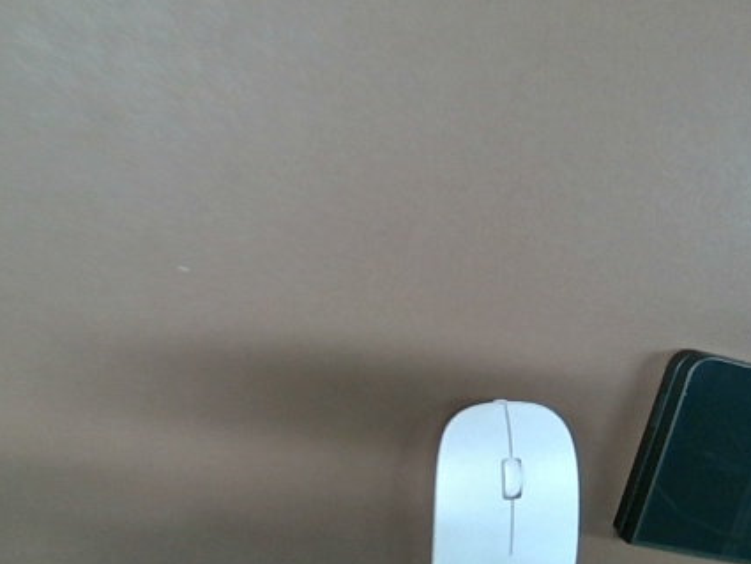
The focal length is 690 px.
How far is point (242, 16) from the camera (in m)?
0.235
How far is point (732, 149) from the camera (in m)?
0.270
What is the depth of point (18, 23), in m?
0.226
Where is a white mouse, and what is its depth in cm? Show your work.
Location: (504, 529)
Opposite edges: (433, 528), (576, 533)
Size in the image = √((576 - 433)² + (533 - 528)²) = 143 px
Real size ≈ 6.1 cm
Depth = focal length · real size / size in the image = 690 · 6.1 / 143 = 29.4 cm
